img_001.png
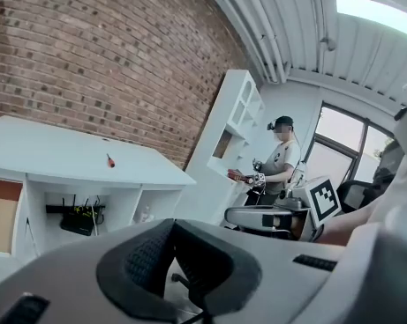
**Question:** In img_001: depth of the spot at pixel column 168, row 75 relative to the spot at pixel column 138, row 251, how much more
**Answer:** 95.4 cm

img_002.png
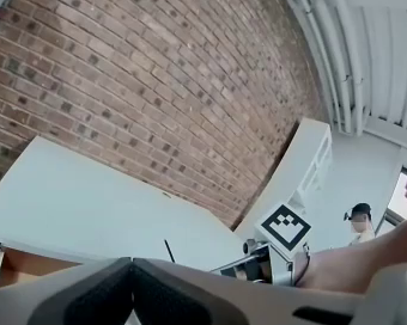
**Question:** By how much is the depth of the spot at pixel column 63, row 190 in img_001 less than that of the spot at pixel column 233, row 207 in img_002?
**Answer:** 102.8 cm

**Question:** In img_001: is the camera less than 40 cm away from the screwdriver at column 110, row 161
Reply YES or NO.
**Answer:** NO

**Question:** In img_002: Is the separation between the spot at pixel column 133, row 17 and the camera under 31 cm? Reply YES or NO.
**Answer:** NO

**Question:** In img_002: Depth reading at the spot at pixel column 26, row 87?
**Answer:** 45.5 cm

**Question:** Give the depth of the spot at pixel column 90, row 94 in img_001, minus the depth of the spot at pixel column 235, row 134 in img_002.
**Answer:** -70.2 cm

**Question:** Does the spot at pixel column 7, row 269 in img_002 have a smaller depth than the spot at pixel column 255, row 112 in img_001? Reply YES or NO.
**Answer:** YES

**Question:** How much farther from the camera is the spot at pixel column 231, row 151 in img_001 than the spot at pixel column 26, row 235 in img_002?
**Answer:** 195.9 cm

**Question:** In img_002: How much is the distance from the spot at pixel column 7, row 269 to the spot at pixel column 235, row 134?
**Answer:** 137.7 cm

